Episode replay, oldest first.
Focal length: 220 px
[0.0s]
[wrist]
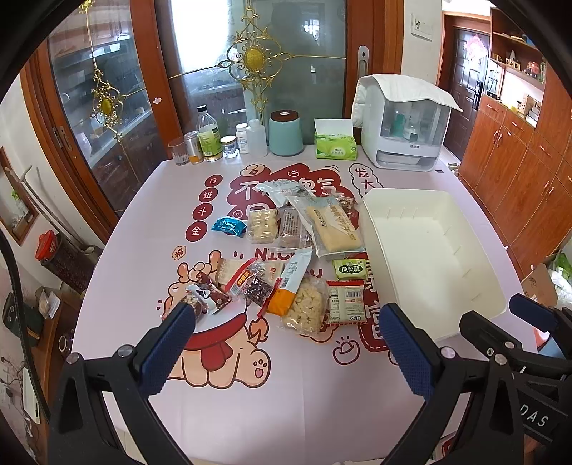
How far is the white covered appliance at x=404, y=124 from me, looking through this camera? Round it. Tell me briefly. Approximately 20 in.
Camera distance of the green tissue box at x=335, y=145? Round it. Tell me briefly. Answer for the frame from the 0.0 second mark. About 24 in.
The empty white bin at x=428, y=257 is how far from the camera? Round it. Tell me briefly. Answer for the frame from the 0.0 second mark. The empty white bin at x=428, y=257 sits about 16 in away.
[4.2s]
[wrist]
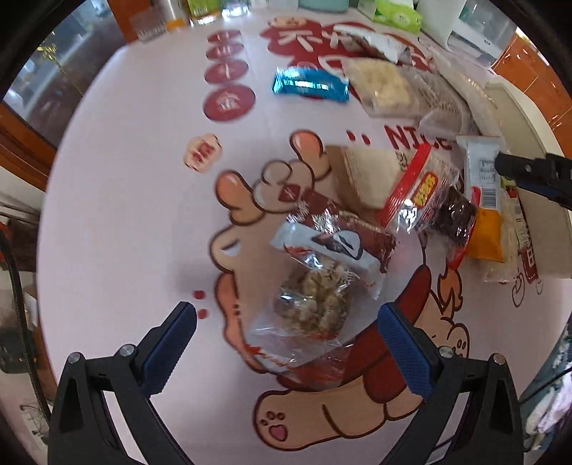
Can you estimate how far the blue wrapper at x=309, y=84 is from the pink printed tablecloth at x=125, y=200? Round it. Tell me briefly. It comes to 8 in.
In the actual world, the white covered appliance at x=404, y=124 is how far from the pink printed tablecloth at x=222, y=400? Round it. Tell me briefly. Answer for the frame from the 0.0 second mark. They're about 30 in apart.
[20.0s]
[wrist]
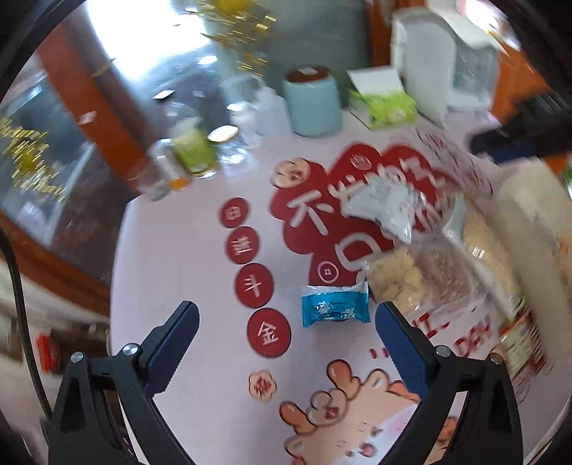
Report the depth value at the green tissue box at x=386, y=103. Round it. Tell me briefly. 14 in, roughly.
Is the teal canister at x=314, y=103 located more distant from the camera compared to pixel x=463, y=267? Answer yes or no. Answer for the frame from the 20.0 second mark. yes
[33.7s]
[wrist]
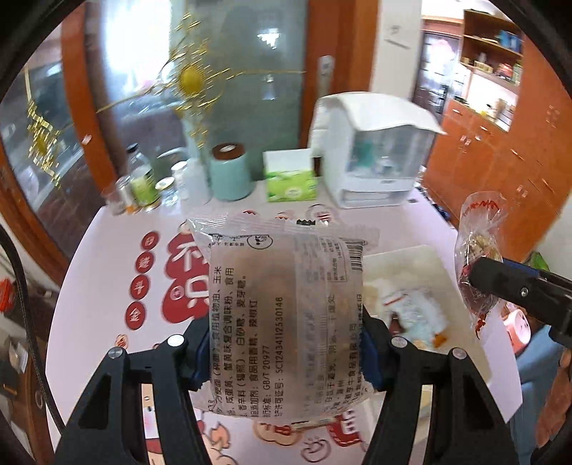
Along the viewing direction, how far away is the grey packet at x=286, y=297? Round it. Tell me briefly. Around 3 in.
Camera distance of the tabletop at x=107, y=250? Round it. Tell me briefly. I'd estimate 18 in.
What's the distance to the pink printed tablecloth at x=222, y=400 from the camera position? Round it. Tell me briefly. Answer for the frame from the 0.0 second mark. It's about 10 in away.
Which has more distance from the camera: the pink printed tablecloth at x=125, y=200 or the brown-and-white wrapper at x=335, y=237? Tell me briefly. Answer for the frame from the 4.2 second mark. The pink printed tablecloth lies farther out.
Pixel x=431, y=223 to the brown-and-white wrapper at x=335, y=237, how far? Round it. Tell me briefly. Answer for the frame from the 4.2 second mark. 3 in
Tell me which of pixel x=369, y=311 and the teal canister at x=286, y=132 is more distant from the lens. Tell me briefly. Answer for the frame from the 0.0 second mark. The teal canister at x=286, y=132, I'd say.
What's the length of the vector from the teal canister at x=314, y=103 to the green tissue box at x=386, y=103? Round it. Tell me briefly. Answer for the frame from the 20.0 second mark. approx 6 in
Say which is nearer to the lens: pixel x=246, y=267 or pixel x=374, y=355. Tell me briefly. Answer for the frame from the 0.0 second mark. Going with pixel x=374, y=355.
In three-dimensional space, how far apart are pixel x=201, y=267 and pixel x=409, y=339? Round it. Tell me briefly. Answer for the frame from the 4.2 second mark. Roughly 5 in in a straight line.
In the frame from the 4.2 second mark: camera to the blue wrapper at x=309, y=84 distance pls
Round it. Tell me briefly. It's roughly 7 in from the lens.
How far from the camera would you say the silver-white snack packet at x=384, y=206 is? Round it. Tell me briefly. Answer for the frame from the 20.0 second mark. 10 in, roughly.
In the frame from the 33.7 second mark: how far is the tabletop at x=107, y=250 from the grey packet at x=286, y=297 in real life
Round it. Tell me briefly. Close to 23 in.
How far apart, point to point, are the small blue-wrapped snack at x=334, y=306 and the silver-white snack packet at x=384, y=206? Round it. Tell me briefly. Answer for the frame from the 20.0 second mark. Somewhere around 5 in.
